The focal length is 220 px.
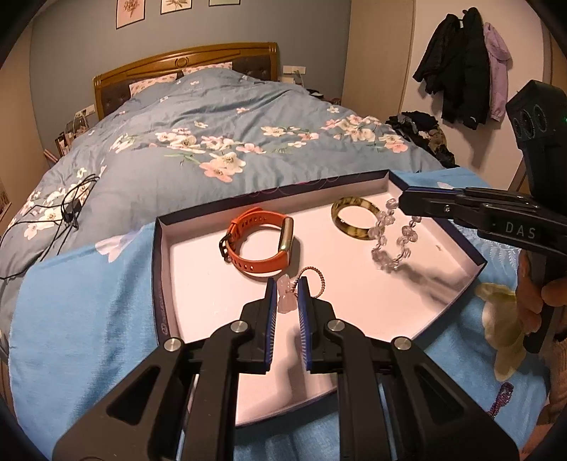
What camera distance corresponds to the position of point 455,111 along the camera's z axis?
0.993 metres

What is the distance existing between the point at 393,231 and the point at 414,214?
0.096 m

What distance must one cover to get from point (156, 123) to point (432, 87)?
1722 mm

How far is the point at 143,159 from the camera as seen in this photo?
1.313ft

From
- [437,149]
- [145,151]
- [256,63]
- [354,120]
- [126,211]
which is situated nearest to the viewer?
[126,211]

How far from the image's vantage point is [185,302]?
0.158m

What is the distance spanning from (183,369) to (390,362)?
73mm

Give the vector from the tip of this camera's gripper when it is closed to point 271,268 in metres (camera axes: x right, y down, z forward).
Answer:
(-0.011, -0.002, 0.045)

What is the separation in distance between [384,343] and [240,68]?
2.175 m

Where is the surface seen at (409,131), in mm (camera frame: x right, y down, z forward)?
(918, -716, 1314)

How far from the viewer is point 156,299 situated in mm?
129

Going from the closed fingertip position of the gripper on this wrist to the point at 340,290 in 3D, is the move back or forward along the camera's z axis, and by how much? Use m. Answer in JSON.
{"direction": "forward", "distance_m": 0.045}

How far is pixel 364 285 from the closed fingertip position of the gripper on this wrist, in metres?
0.087

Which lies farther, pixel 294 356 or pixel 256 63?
pixel 256 63

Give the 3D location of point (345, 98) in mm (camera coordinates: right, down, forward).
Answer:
(717, -1558, 2216)

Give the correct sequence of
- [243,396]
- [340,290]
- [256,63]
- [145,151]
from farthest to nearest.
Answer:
[256,63] → [145,151] → [340,290] → [243,396]

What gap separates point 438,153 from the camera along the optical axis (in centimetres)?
121.1

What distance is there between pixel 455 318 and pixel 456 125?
1.694m

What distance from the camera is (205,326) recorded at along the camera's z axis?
0.476 feet

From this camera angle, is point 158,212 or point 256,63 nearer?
point 158,212

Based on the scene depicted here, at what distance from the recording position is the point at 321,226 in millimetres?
229

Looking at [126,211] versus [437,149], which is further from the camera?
[437,149]

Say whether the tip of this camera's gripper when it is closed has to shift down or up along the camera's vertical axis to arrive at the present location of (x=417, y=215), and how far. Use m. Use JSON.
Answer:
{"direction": "up", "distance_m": 0.044}

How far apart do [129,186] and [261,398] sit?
1.355ft

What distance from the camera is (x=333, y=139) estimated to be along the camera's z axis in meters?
0.677

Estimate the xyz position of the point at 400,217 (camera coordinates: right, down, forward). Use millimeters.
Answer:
(145, -14, 250)

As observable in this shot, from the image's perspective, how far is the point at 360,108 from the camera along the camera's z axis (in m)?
2.057
